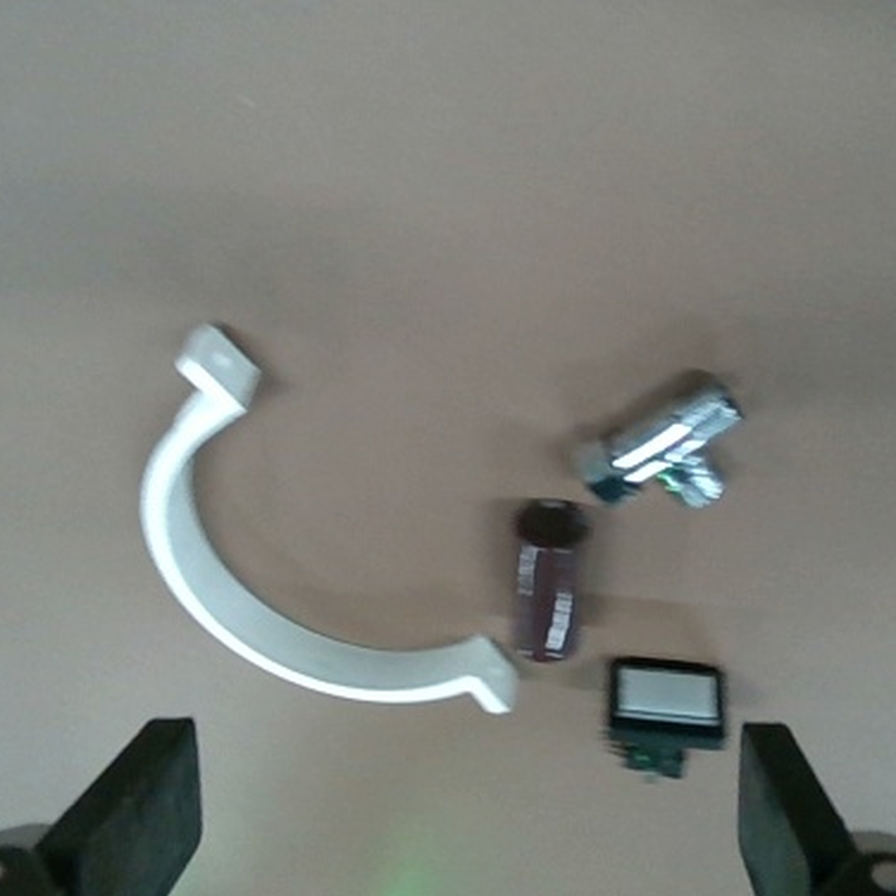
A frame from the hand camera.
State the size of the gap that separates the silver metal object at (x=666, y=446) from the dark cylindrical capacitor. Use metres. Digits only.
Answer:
0.022
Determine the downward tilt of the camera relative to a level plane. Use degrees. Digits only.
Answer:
55
